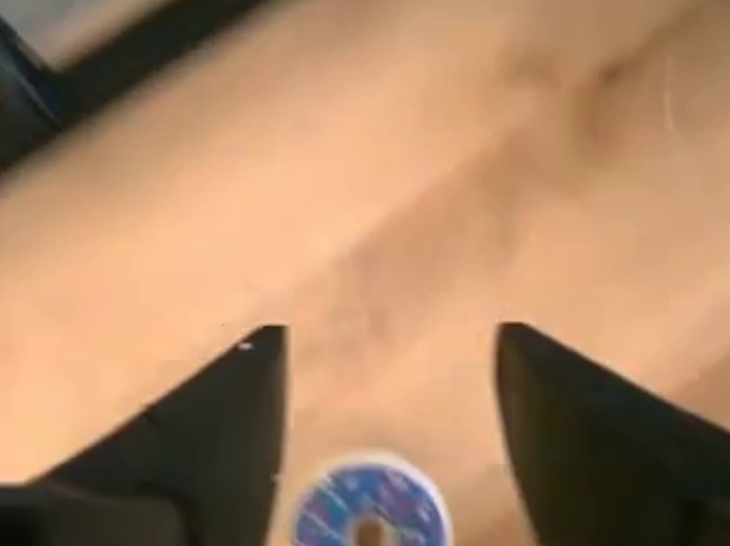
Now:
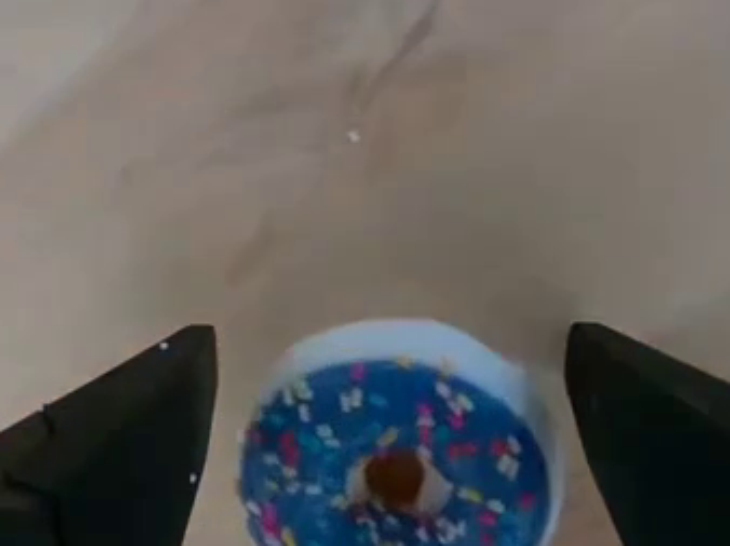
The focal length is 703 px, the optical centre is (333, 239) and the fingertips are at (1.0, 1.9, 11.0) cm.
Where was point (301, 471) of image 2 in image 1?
[327, 523]
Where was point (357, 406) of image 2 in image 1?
[356, 488]
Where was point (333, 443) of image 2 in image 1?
[344, 507]
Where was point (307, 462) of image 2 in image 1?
[331, 518]
